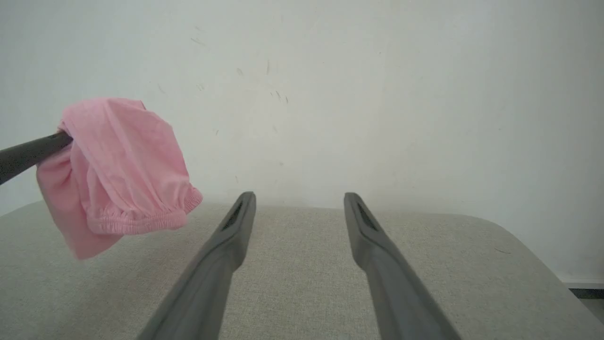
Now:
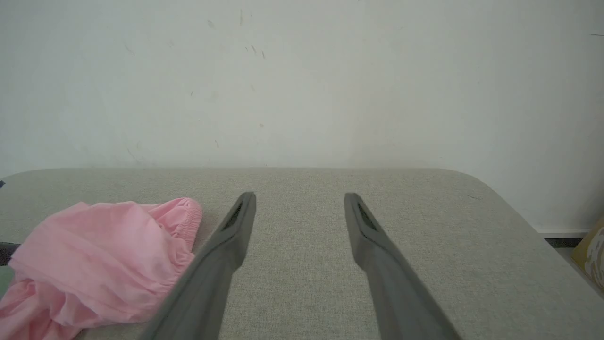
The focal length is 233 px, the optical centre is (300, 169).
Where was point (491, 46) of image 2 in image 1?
[510, 96]
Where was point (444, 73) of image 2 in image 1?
[463, 120]
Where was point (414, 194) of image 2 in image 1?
[436, 245]
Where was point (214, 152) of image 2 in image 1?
[233, 187]
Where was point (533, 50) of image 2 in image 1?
[553, 100]
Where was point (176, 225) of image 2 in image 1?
hidden
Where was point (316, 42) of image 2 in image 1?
[337, 90]
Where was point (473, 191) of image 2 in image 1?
[498, 244]
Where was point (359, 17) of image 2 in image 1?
[379, 68]
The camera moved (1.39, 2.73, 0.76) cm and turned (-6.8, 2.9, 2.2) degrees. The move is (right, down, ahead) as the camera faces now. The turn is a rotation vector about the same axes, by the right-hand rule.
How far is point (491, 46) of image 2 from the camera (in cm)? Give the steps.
In image 1: (510, 96)
Lens distortion: too large to triangulate
Estimated depth ~ 42.7 cm
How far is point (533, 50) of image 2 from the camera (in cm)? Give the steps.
In image 1: (553, 100)
Lens distortion: too large to triangulate
Estimated depth ~ 42.3 cm
